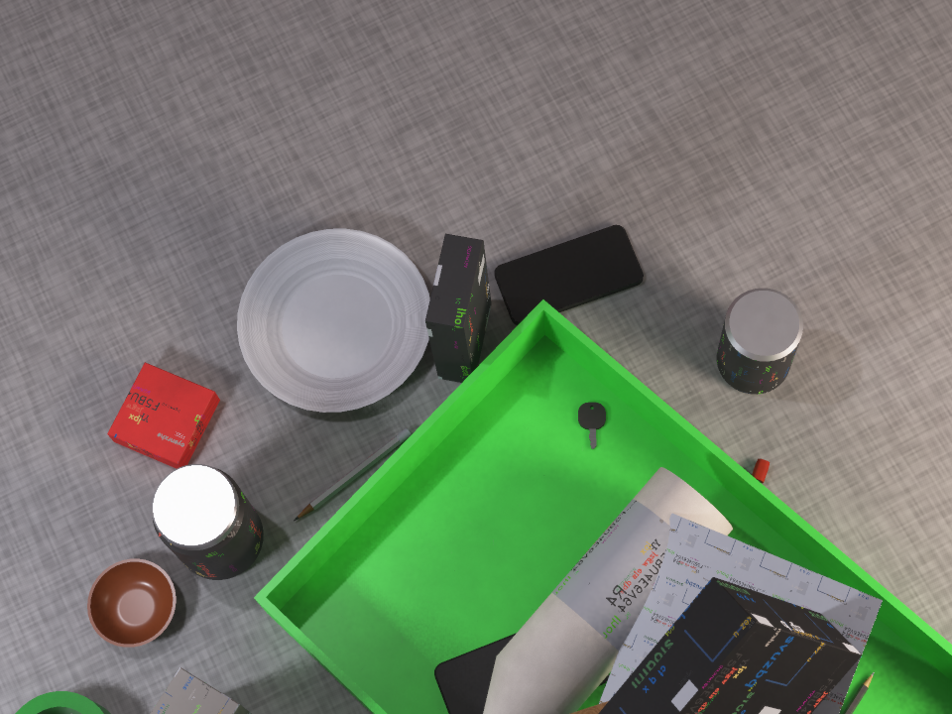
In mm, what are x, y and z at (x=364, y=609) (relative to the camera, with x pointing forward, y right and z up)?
(1711, -108, -244)

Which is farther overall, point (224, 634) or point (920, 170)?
point (920, 170)

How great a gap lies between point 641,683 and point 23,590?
2.204ft

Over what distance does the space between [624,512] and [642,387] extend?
131 millimetres

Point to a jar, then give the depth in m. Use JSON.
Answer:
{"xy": [207, 522], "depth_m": 1.613}

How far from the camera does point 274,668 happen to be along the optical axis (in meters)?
1.700

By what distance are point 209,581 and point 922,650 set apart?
2.247ft

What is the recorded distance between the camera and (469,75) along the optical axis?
6.225 ft

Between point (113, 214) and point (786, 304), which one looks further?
point (113, 214)

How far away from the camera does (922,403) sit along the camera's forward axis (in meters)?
1.752

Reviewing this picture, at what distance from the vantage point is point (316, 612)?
5.618ft

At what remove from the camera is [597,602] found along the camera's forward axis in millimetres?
1594

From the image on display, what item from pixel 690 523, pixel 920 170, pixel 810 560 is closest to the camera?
pixel 690 523

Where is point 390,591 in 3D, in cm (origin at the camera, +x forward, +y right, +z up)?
(171.5, -8.3, -22.8)

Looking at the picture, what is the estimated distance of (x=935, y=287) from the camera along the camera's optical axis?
179.1 centimetres

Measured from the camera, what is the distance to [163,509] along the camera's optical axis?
5.312ft

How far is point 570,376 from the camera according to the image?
1.777 meters

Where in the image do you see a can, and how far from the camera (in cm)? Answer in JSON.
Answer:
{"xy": [759, 340], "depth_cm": 166.7}

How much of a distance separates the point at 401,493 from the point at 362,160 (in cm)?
36.8
